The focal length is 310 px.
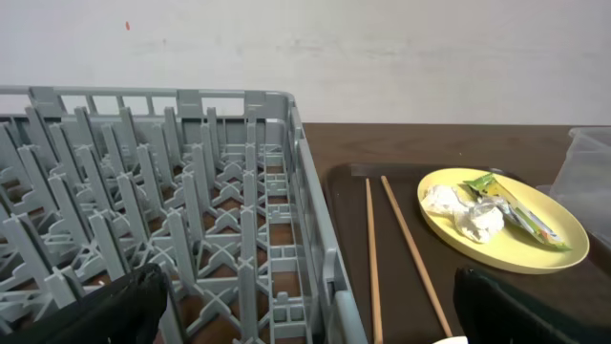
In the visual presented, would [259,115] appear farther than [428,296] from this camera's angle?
Yes

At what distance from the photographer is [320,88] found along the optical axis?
59.5 cm

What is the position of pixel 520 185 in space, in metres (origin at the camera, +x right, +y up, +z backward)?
(0.293, -0.018, -0.423)

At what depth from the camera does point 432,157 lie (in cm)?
53.1

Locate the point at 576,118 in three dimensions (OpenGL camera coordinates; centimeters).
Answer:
(61.7, 12.4, -70.5)

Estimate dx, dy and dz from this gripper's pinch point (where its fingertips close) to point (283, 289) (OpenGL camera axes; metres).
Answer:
(-0.022, -0.072, -0.186)

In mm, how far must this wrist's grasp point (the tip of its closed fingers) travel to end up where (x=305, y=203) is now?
170

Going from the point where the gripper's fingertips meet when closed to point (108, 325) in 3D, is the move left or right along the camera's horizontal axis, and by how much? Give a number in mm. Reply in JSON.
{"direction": "left", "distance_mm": 43}

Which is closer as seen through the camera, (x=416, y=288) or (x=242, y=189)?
(x=416, y=288)

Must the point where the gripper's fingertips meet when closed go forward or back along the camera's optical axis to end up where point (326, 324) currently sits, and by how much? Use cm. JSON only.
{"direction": "forward", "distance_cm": 9.5}

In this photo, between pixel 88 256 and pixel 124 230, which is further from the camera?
pixel 124 230

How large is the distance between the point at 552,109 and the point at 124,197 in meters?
0.836

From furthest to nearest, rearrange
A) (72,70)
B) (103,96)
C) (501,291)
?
1. (72,70)
2. (103,96)
3. (501,291)

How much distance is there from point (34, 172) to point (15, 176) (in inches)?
4.38

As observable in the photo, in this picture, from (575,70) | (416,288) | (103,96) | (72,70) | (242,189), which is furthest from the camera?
(575,70)

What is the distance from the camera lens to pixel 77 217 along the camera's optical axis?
11.46 inches

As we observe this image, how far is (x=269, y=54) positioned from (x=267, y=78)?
0.043 meters

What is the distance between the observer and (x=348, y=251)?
0.326 meters

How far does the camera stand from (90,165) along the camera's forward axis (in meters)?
0.320

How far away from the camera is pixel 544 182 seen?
0.476 meters

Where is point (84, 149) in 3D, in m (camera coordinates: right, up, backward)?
(-0.228, 0.024, -0.313)

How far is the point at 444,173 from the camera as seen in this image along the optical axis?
0.446 metres

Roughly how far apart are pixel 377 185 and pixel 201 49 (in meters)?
0.376

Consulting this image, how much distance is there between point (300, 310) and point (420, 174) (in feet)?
0.977

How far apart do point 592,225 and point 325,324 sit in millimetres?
382

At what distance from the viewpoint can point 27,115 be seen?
0.410 meters

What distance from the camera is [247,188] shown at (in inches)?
13.95
